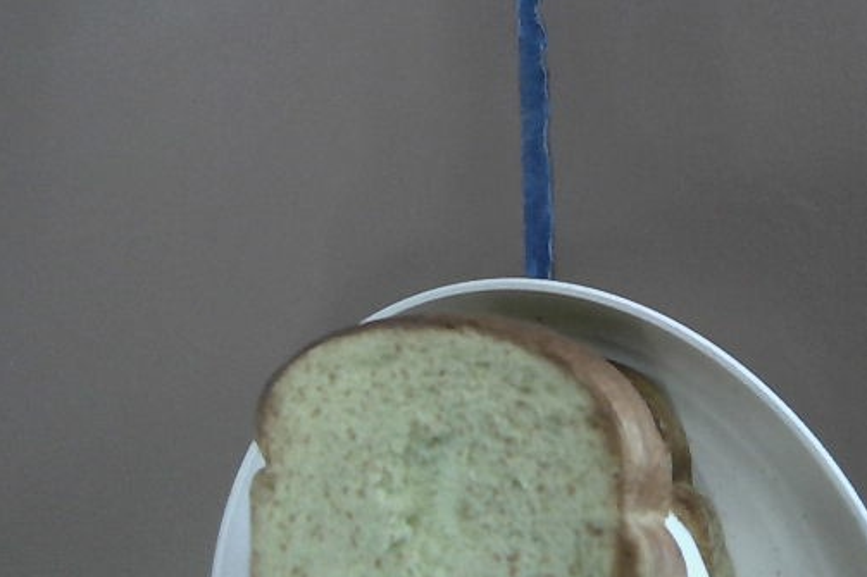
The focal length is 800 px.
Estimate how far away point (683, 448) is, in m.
0.213
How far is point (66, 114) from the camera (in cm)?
33.8
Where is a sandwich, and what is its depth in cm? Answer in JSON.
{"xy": [469, 472], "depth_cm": 15.3}
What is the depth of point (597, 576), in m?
0.144
